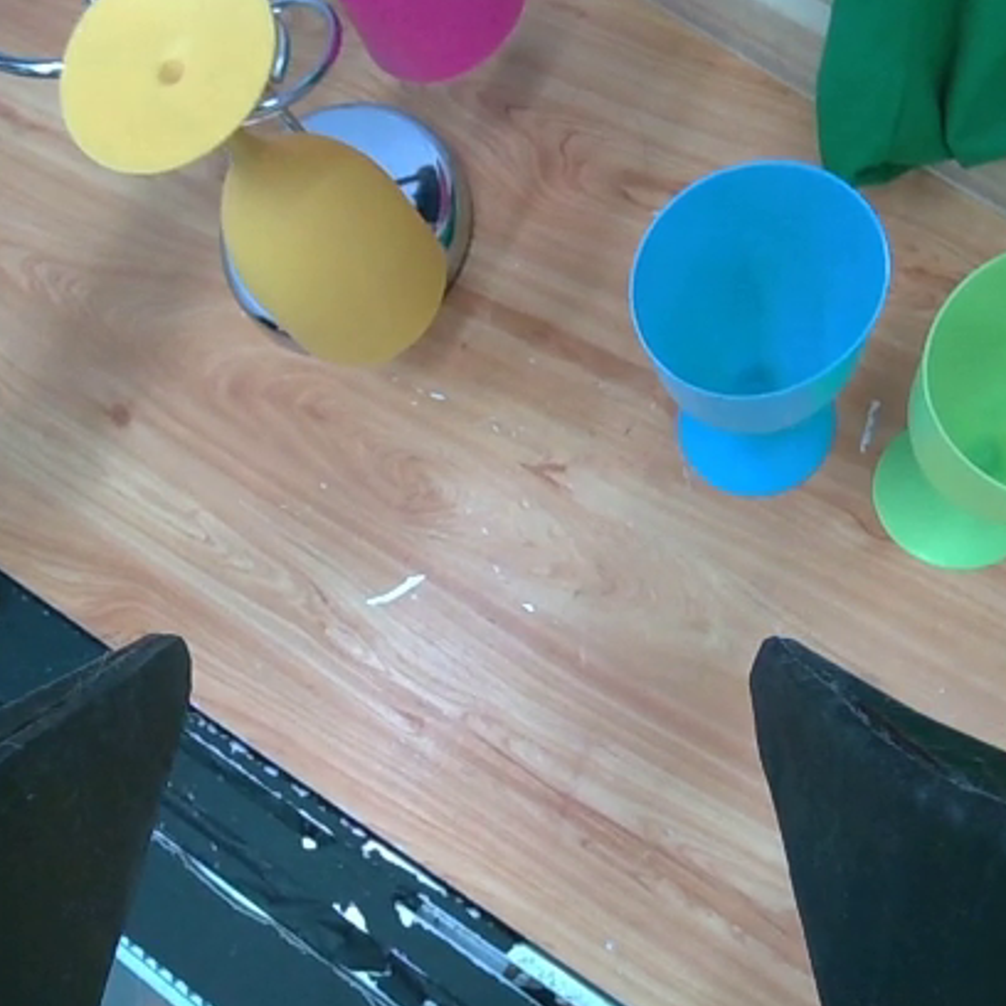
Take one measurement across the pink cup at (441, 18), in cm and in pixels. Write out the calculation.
Actual span ~ 7.5 cm
Edges: (348, 18), (519, 18)
Span in the image = 519 - 348 = 171 px
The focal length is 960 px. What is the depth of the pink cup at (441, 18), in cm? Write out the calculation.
Distance = focal length * actual span / span in the image = 960 * 7.5 / 171 = 42.1 cm
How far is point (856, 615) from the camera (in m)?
0.446
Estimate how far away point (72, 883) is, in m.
0.112
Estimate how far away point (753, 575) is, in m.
0.460
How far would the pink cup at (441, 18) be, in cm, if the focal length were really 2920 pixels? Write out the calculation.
Distance = focal length * actual span / span in the image = 2920 * 7.5 / 171 = 128.1 cm
